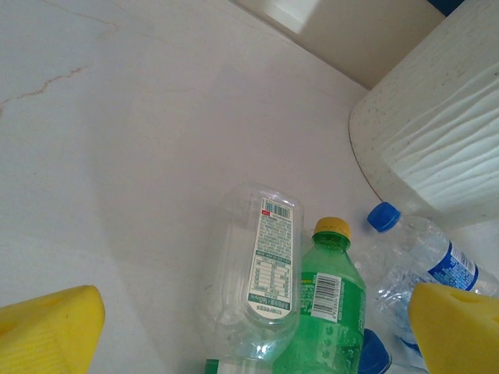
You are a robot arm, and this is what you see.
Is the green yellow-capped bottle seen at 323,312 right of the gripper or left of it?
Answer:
right
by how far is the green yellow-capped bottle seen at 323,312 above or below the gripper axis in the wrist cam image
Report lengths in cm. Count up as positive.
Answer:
-9
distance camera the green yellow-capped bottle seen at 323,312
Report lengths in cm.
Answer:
20
